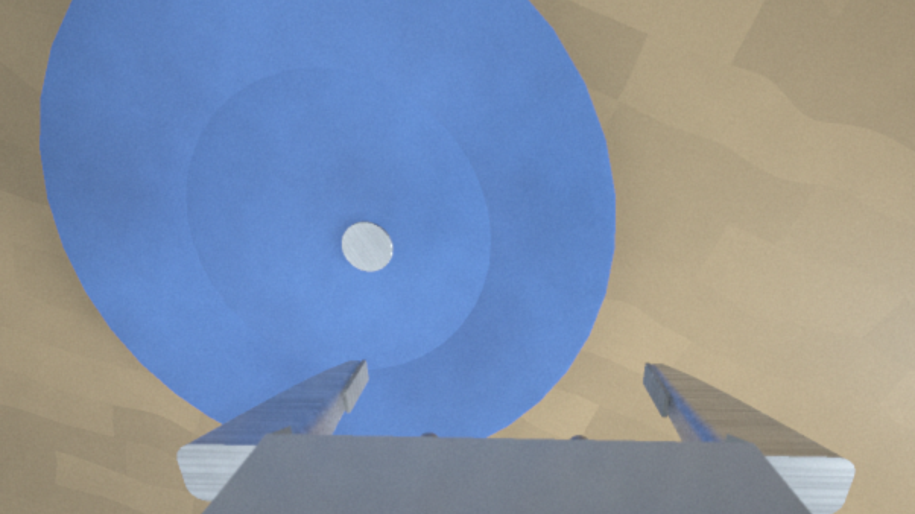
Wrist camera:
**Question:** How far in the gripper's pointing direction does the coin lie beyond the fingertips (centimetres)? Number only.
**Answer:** 4.6

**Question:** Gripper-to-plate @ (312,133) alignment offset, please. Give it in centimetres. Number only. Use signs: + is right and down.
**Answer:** [-8.2, -8.4]

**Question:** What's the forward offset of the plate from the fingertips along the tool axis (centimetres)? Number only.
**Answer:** 4.7

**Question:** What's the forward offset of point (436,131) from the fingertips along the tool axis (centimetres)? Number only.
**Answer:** 4.6

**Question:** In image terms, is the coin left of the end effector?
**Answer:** yes

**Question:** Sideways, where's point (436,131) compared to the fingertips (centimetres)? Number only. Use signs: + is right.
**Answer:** -2.9

